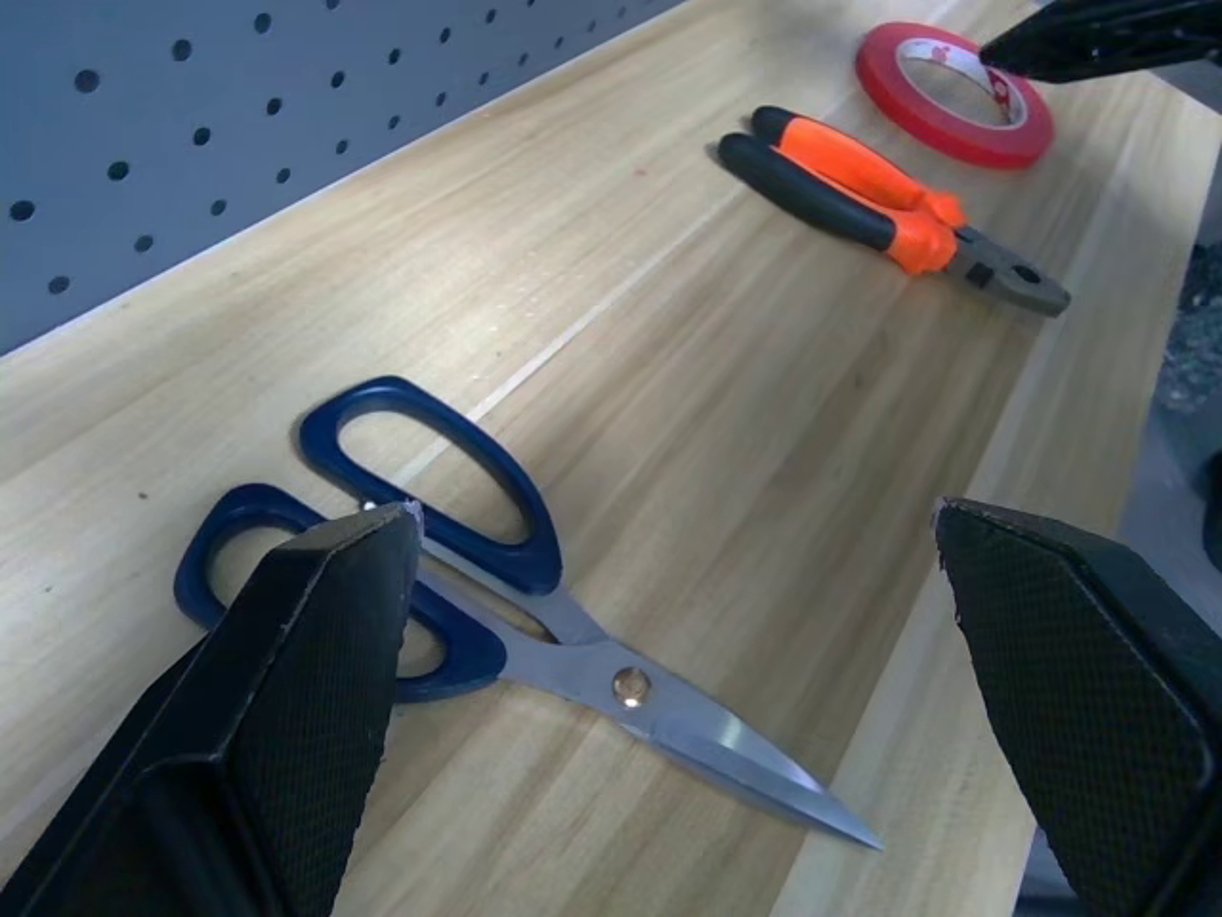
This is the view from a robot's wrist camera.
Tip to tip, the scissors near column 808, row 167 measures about 6.0 inches.
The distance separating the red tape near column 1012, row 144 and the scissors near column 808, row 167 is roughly 5.4 inches.
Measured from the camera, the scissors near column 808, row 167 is 13.1 inches away.
